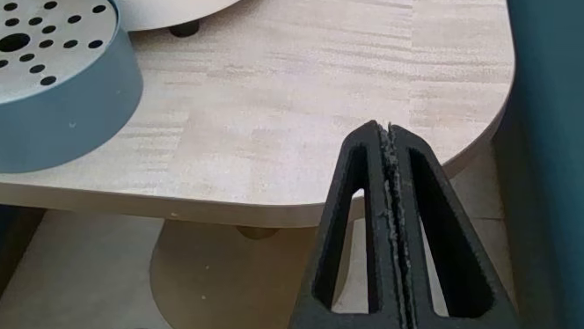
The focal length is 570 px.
Operator: please estimate depth for the spot at pixel x=394, y=88
Give it in mm.
Robot: 340 millimetres
Operator: how far is the spot at pixel x=289, y=136 from the spot at pixel x=355, y=100 in real life
Give it in mm.
Robot: 48 millimetres
Operator: Report the depth value at the spot at pixel x=289, y=136. Give it in mm.
Robot: 321 millimetres
Operator: Judging from the image, how far is the spot at pixel x=581, y=304 from the spot at pixel x=394, y=88? Give it in mm.
Robot: 379 millimetres
Operator: Find the real distance, not the image one, between the spot at pixel x=45, y=6 and the spot at pixel x=149, y=169. Give it in mm.
Robot: 121 millimetres
Operator: Which one's further back, the spot at pixel x=355, y=100 or the spot at pixel x=581, y=304?
Robot: the spot at pixel x=581, y=304
